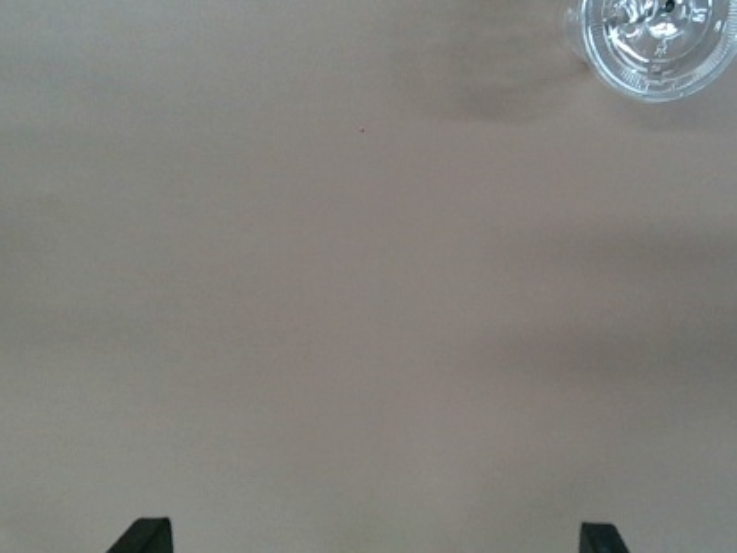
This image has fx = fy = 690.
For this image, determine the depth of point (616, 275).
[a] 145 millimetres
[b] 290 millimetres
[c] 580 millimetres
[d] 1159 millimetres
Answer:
[c] 580 millimetres
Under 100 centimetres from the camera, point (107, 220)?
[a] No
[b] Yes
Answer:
[b] Yes
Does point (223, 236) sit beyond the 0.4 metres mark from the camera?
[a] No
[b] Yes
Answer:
[b] Yes
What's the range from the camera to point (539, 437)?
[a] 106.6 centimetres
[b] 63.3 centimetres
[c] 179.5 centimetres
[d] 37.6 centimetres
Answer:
[b] 63.3 centimetres
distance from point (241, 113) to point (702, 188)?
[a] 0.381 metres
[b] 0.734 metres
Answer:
[a] 0.381 metres
